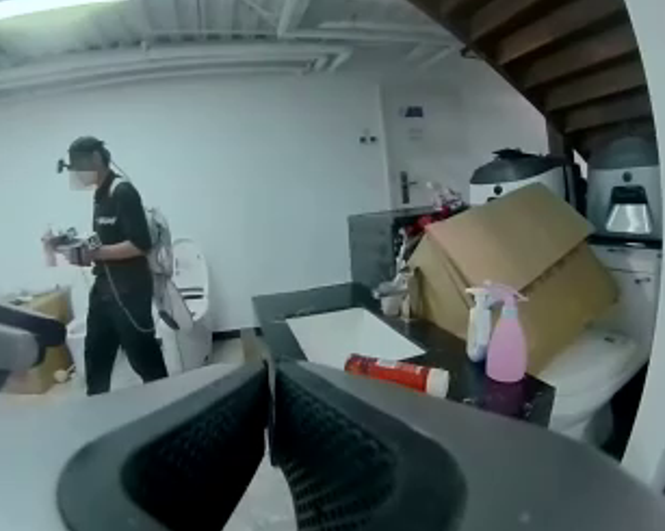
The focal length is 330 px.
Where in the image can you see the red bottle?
(399, 376)

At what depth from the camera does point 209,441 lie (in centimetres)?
7.8

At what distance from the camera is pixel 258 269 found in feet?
9.68

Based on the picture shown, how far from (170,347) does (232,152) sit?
5.661 ft

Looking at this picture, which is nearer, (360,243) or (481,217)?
(481,217)

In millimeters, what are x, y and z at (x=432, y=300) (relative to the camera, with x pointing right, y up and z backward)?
(300, -108, -1007)

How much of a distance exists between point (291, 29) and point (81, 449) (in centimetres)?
273.8

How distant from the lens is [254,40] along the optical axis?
2.41m

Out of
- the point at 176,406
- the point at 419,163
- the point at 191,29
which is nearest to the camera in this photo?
the point at 176,406

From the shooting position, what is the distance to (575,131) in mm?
2246

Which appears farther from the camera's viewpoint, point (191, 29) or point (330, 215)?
point (330, 215)

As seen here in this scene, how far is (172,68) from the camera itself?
2.22 meters

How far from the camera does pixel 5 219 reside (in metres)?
2.04

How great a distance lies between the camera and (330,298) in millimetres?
1381

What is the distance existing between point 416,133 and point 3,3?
366.1 centimetres

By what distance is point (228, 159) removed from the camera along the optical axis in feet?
8.78

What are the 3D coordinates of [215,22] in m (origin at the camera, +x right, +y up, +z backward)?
(-0.938, 2.018, -2.126)

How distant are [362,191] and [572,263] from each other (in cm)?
242.7
